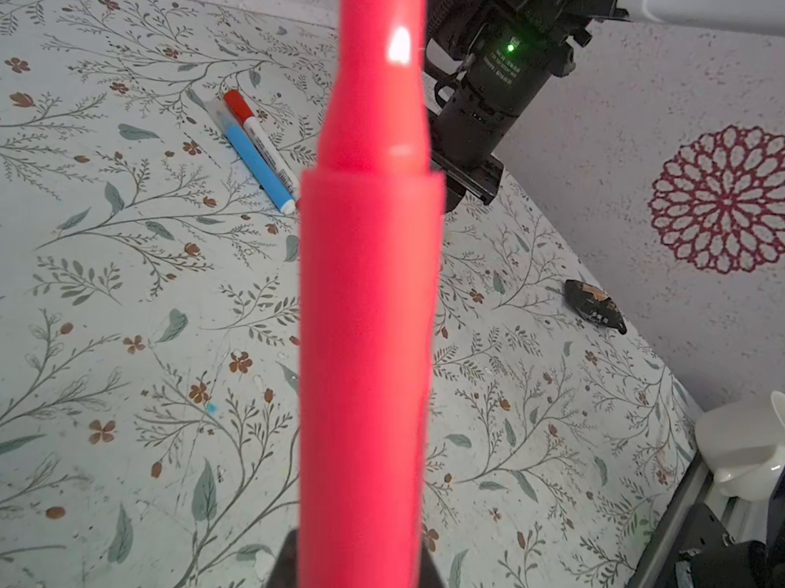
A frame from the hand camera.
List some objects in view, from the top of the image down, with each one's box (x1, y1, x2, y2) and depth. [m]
1. blue marker: [210, 98, 296, 215], 0.435 m
2. small black object: [563, 279, 627, 334], 0.582 m

